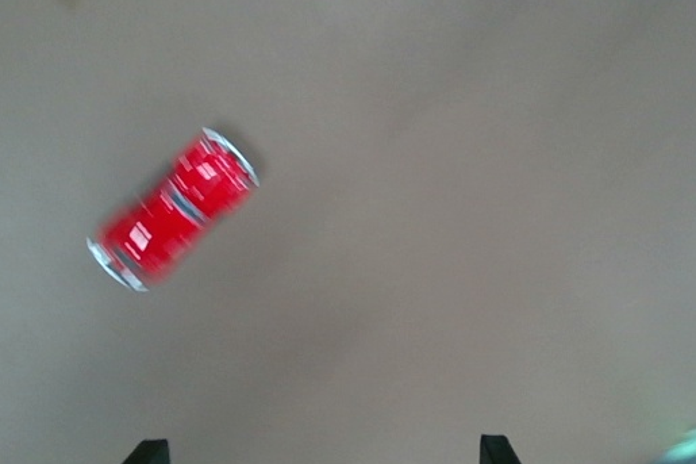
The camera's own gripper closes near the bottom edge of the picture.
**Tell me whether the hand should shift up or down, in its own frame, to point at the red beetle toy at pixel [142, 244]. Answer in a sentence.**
In gripper coordinates, the vertical direction toward the red beetle toy at pixel [142, 244] is up.

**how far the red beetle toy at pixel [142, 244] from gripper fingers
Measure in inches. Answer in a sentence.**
Measured at the fingertips, my distance to the red beetle toy at pixel [142, 244] is 8.6 in.

